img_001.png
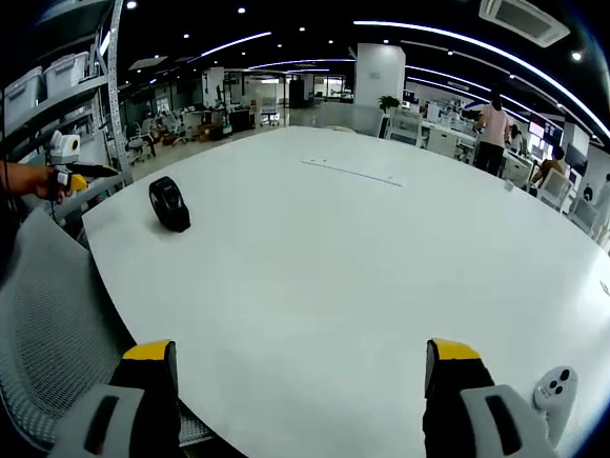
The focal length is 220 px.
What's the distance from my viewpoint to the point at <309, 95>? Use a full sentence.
The z-distance from the camera to the point at <309, 95> is 540.3 centimetres.

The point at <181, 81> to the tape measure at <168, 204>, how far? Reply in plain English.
Straight-line distance, the point at <181, 81> to the tape measure at <168, 204>: 654.9 centimetres.

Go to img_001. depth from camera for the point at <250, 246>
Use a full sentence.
The range from the camera to the point at <250, 246> is 31.9 centimetres.

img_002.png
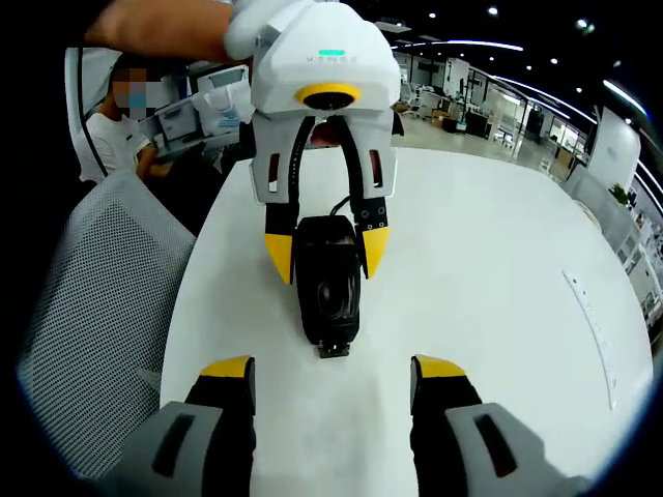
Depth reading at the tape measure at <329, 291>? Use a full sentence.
The tape measure at <329, 291> has a depth from the camera of 14.1 centimetres.

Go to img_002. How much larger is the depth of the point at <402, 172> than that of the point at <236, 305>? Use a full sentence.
Subtracting the depth of the point at <236, 305> from that of the point at <402, 172> gives 19.1 centimetres.

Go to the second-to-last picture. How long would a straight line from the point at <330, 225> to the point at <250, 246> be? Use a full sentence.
The point at <330, 225> and the point at <250, 246> sit about 13.4 centimetres from each other.

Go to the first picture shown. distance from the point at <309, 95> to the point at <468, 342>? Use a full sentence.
In the real scene, the point at <309, 95> and the point at <468, 342> are separated by 649.2 centimetres, point to point.

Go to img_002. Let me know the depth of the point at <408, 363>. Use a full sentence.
The camera sees the point at <408, 363> at a depth of 16.3 centimetres.

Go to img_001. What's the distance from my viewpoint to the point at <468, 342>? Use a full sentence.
Judging by eye, the point at <468, 342> is 18.1 centimetres from the camera.

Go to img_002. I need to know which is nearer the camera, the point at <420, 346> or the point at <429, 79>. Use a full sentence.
Checking the point at <420, 346> against the point at <429, 79>, the one with less depth is the point at <420, 346>.

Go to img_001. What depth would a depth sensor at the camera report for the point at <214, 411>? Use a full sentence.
The distance from the camera to the point at <214, 411> is 13.3 centimetres.

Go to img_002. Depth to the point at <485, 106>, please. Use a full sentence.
Seen from the camera, the point at <485, 106> lies at a depth of 313.7 centimetres.

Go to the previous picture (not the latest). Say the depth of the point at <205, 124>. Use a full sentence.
The distance between the camera and the point at <205, 124> comes out to 429.5 centimetres.

